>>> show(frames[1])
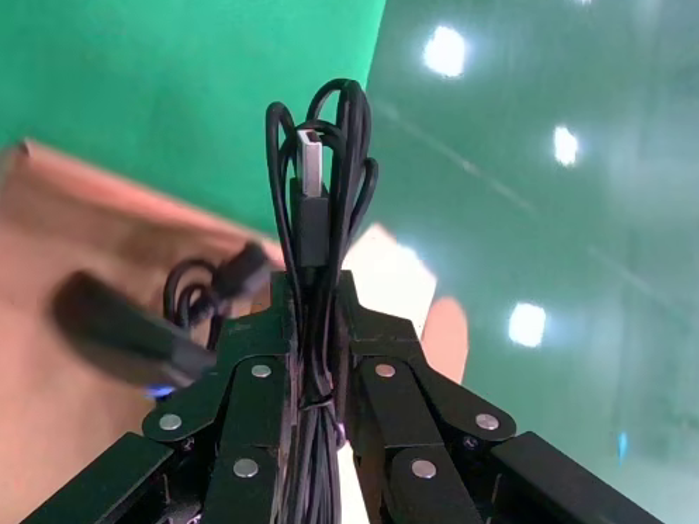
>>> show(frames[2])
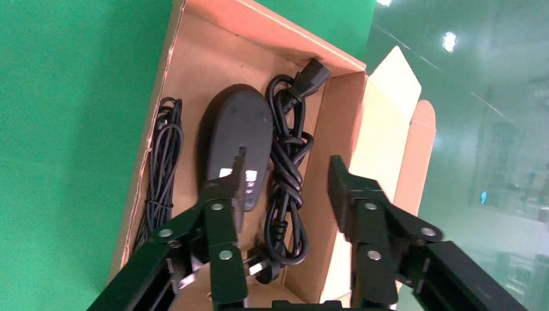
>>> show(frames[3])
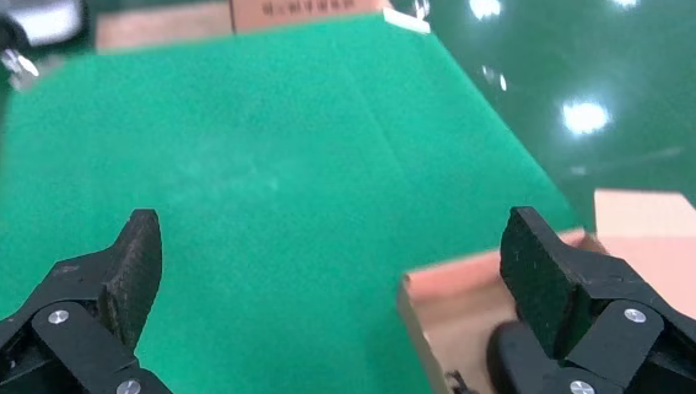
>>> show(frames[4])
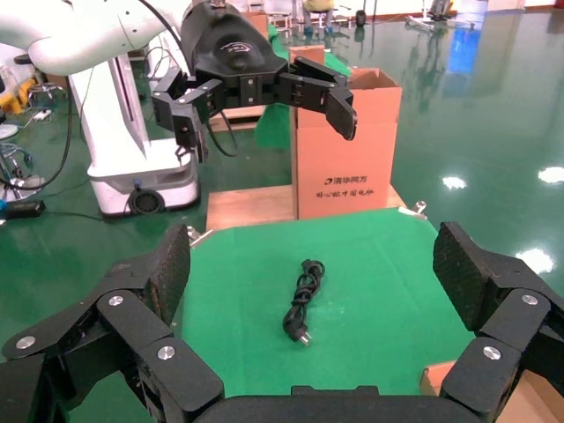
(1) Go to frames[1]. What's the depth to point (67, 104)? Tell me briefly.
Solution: The distance between the lens and point (67, 104) is 0.309 meters.
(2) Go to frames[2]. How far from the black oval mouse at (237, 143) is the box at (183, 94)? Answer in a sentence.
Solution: Taking depth into account, the box at (183, 94) and the black oval mouse at (237, 143) are 0.058 meters apart.
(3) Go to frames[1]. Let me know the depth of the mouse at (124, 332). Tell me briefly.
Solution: The mouse at (124, 332) sits 0.305 meters from the camera.
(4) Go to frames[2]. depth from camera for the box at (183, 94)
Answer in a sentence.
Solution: From the lens, the box at (183, 94) is about 0.245 meters away.
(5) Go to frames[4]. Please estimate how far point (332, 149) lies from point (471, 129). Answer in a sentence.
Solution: A string stretched from point (332, 149) to point (471, 129) would measure 1.984 meters.
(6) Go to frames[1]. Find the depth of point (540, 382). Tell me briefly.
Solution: From the lens, point (540, 382) is about 0.635 meters away.
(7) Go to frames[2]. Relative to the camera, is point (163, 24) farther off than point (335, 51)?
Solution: No.
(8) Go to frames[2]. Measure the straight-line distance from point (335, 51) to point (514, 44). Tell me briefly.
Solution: The distance separating point (335, 51) and point (514, 44) is roughly 0.558 meters.
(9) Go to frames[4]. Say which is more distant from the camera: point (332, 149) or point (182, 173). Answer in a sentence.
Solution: Between point (332, 149) and point (182, 173), the greater distance from the camera belongs to point (182, 173).
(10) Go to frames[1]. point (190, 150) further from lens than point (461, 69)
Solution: No.
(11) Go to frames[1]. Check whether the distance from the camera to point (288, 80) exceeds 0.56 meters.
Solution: No.
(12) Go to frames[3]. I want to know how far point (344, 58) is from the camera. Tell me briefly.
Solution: Point (344, 58) has a depth from the camera of 0.750 meters.
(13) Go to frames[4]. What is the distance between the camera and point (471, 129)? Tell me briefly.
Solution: Point (471, 129) has a depth from the camera of 2.994 meters.
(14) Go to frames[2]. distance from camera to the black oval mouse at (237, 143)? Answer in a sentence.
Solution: The distance between the camera and the black oval mouse at (237, 143) comes out to 0.251 meters.
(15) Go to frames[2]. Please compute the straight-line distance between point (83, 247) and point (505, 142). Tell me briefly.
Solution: The distance of point (83, 247) from point (505, 142) is about 0.750 meters.
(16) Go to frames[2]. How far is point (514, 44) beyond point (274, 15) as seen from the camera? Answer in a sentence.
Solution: Point (514, 44) is farther from the camera than point (274, 15) by 0.382 meters.
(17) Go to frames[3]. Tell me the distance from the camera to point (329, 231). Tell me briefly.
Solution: The camera is separated from point (329, 231) by 0.541 meters.
